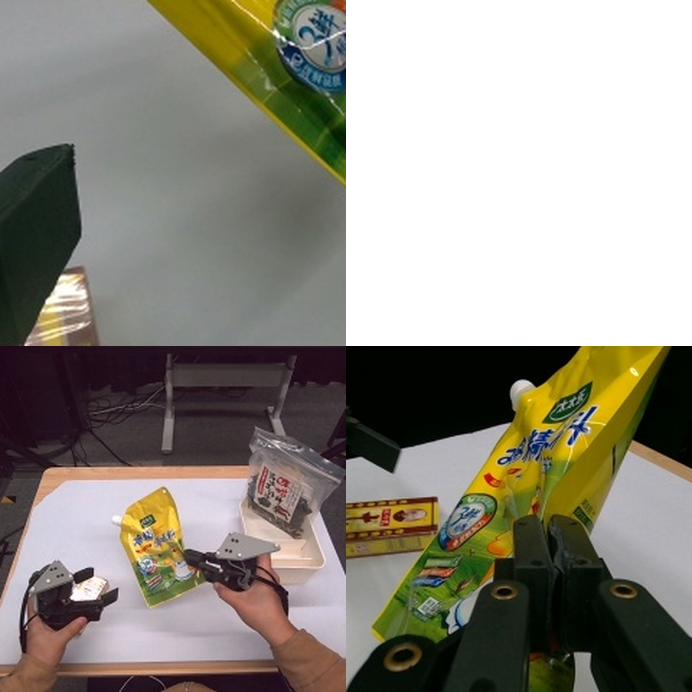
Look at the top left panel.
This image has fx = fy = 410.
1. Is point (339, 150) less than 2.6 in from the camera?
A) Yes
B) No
B)
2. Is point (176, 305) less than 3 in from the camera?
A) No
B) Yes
A)
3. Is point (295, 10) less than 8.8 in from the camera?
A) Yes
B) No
A)
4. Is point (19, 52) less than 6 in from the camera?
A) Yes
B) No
B)
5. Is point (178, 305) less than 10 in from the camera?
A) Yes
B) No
A)
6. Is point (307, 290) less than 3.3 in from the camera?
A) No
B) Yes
A)
